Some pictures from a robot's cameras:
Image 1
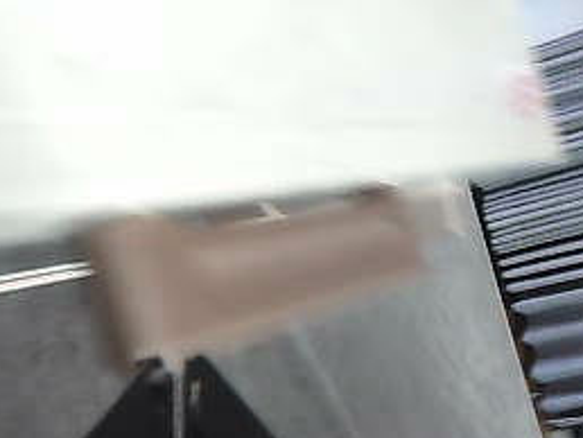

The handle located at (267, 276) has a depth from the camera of 20.5cm.
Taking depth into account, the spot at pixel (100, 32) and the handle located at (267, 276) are 7.2cm apart.
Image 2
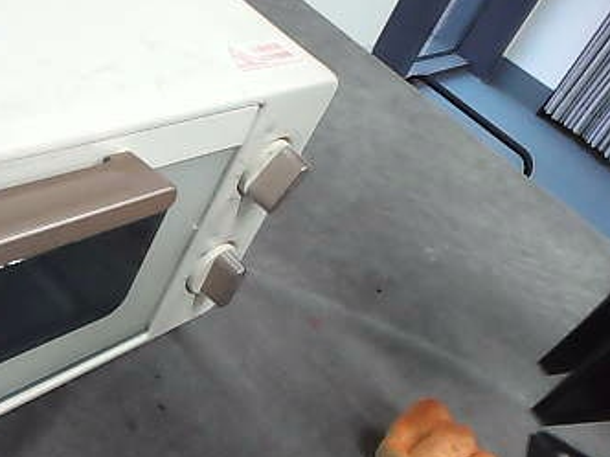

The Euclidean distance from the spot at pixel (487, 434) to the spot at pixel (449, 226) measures 24.6cm.
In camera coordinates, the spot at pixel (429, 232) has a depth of 76.4cm.
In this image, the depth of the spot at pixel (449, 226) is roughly 78.9cm.
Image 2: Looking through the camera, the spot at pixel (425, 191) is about 81.9cm away.
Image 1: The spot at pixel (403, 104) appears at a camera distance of 25.4cm.
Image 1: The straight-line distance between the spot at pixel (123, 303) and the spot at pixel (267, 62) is 5.8cm.
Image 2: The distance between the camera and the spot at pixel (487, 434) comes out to 59.1cm.
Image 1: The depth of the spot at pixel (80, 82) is 14.3cm.
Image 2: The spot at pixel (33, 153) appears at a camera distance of 27.1cm.
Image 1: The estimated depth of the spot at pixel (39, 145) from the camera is 13.4cm.
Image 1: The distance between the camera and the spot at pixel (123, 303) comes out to 16.5cm.
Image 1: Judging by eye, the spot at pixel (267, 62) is 19.6cm from the camera.
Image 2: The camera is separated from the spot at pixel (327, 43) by 99.7cm.
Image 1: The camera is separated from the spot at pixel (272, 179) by 19.0cm.
